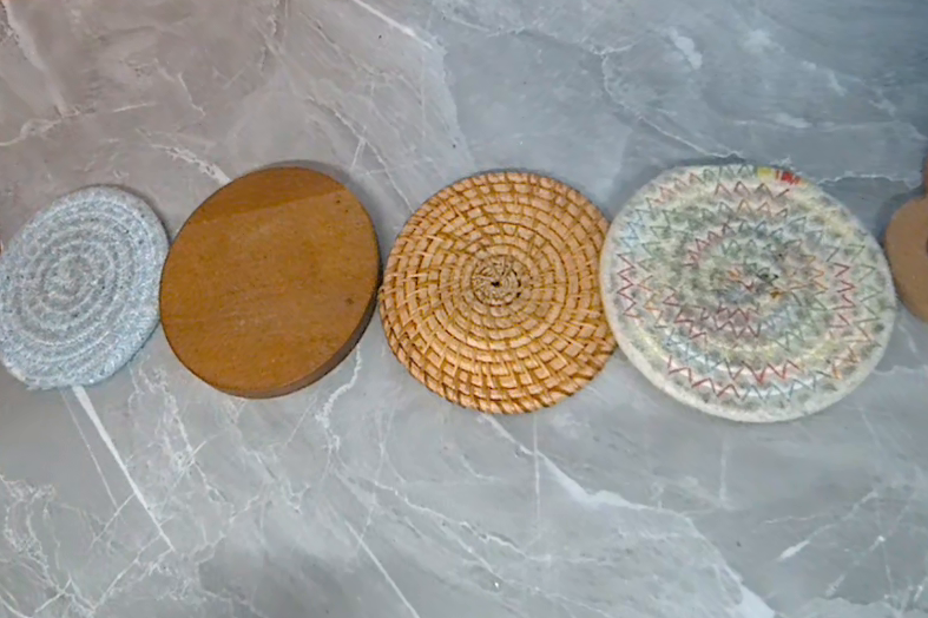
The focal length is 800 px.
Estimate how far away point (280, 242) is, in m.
0.382
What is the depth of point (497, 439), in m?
0.325
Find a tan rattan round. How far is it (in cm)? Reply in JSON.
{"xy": [497, 291], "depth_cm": 34.6}
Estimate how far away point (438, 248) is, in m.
0.363
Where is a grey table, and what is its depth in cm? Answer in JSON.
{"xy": [473, 531], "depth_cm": 31.3}
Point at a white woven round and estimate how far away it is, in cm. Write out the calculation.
Location: (750, 291)
Opposite edges: (605, 304), (891, 280)
Size in the image = √((891 − 605)² + (304 − 280)²) = 287 px
Actual size ≈ 10.6 cm
Depth = focal length × actual size ÷ size in the image = 800 × 10.6 ÷ 287 = 29.5 cm
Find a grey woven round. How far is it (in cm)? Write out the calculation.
Location: (78, 289)
Opposite edges: (61, 387), (89, 187)
Size in the image = √((89 − 61)² + (387 − 187)²) = 202 px
Actual size ≈ 10.4 cm
Depth = focal length × actual size ÷ size in the image = 800 × 10.4 ÷ 202 = 41.2 cm
